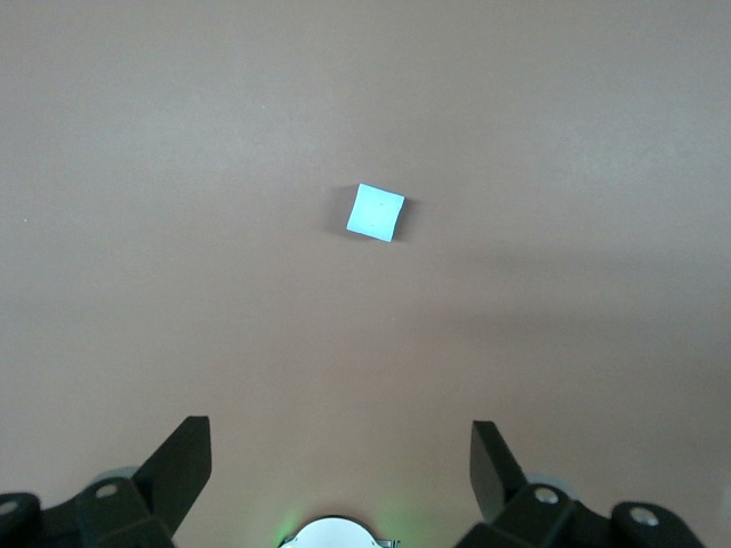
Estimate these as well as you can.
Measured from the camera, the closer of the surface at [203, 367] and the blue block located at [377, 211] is the blue block located at [377, 211].
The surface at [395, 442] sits 0.686 m from the camera.
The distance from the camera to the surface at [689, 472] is 0.685 m.
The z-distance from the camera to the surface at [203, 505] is 0.713 m.
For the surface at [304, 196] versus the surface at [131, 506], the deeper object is the surface at [304, 196].
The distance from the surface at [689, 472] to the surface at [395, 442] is 0.461 m.
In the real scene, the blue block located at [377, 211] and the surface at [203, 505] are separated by 0.552 m, point to point.
